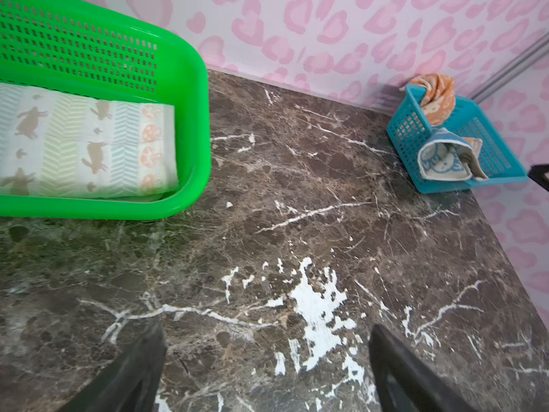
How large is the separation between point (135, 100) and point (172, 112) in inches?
3.23

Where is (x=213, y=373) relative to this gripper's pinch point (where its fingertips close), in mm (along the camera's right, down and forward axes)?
(-65, 126, 165)

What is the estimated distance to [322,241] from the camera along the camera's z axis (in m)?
0.400

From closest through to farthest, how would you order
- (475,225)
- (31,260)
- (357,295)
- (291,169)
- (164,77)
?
(31,260)
(164,77)
(357,295)
(291,169)
(475,225)

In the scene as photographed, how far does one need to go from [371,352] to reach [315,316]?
0.862 feet

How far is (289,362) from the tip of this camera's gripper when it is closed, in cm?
24.8

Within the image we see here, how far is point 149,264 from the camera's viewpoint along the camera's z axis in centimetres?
27.6

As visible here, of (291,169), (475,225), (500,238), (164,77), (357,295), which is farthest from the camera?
(500,238)

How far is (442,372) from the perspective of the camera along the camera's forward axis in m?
0.393

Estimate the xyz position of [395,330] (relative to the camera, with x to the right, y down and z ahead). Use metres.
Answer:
(0.197, 0.190, 0.388)

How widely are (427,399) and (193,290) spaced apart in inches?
10.60

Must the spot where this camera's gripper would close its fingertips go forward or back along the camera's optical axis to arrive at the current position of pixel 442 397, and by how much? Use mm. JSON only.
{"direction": "back", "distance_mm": 33}

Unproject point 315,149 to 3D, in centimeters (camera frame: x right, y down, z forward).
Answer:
(8.5, -11.2, 49.3)

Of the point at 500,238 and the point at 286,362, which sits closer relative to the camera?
the point at 286,362

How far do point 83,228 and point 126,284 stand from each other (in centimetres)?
8.1

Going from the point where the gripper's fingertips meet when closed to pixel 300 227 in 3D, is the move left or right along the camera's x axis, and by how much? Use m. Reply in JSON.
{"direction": "right", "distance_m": 0.048}

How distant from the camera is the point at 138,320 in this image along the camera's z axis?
250 millimetres

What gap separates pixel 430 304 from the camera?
44.5 centimetres

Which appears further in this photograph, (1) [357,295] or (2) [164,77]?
(1) [357,295]

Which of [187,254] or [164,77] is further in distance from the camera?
[164,77]

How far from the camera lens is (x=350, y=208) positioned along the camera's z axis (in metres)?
0.464

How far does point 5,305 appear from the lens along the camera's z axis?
210mm

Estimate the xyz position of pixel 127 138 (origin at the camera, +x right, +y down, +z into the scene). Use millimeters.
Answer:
(-193, -83, 295)

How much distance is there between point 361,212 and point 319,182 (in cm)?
10.3

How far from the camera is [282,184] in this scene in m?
0.417

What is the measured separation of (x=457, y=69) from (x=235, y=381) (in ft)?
2.791

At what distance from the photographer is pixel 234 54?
1.599 ft
